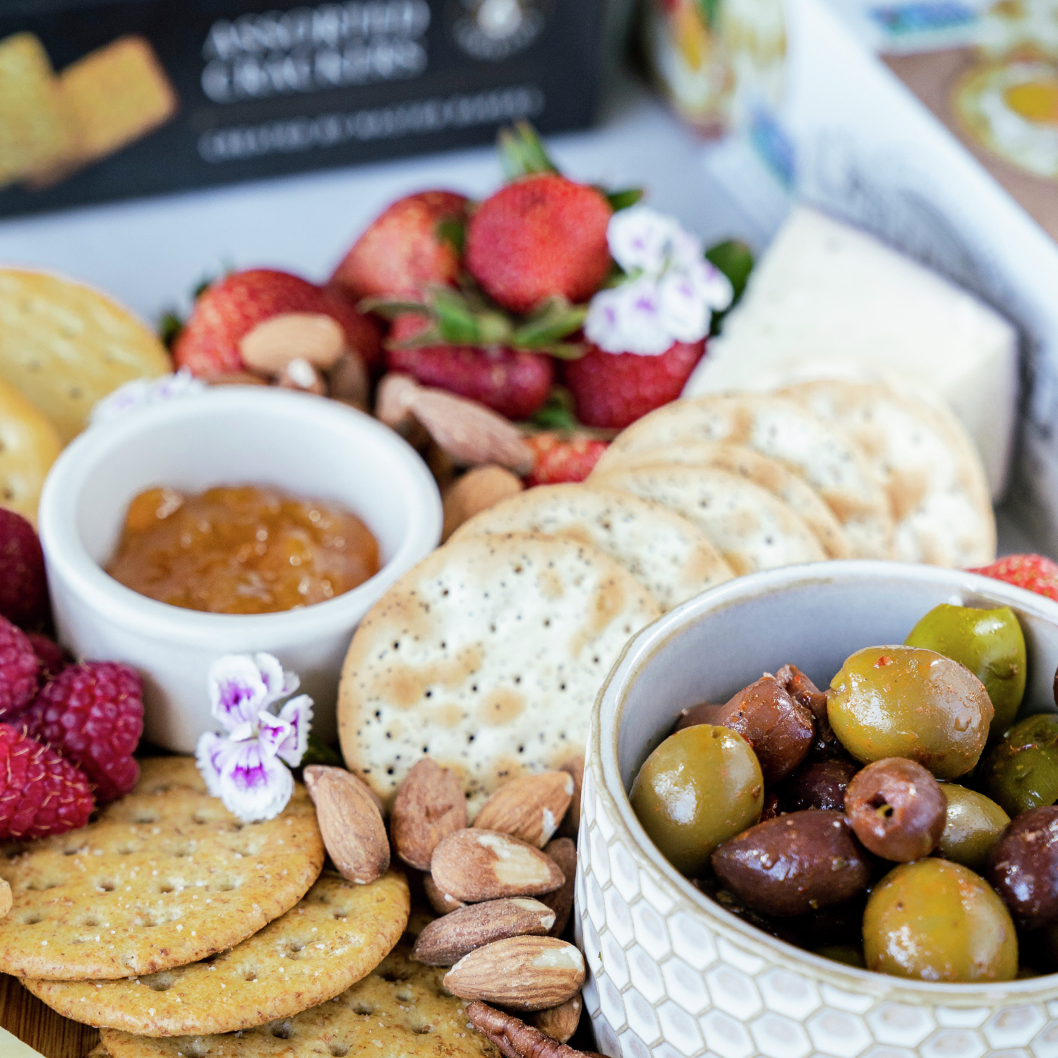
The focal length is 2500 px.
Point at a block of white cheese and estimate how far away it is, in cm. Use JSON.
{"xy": [867, 329], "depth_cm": 42.8}
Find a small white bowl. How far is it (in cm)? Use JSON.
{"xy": [212, 461], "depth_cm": 39.9}
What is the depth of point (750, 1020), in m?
0.297
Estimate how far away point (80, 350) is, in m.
0.431
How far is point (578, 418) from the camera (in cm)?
42.8
